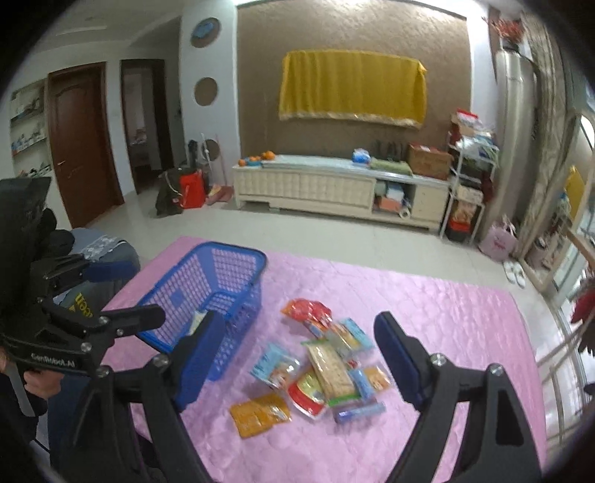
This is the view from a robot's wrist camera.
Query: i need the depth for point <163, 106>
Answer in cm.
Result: Roughly 245.3 centimetres from the viewpoint.
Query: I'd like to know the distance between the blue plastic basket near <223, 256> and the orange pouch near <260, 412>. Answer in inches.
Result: Somewhere around 12.5 inches.
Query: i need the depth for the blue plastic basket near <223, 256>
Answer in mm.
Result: Its depth is about 466 millimetres.
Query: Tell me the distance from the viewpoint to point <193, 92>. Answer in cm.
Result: It's about 163.7 centimetres away.
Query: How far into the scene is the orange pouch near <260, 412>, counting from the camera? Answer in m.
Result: About 0.287 metres from the camera.
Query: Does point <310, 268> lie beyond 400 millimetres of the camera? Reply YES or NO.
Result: YES
